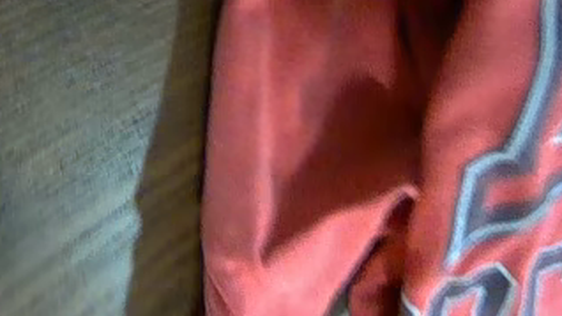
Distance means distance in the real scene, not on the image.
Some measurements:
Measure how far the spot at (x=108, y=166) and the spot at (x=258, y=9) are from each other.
I'd say 5cm.
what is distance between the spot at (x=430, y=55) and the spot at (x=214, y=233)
approx 7cm
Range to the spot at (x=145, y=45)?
I'd say 12cm.
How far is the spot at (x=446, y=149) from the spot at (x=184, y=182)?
Around 6cm.
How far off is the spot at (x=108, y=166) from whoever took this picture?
That's 12cm.
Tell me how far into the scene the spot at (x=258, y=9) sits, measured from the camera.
The camera is 13cm from the spot at (x=258, y=9).
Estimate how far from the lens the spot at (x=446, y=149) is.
14cm, roughly.
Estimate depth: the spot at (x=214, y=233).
Estimated at 13cm.
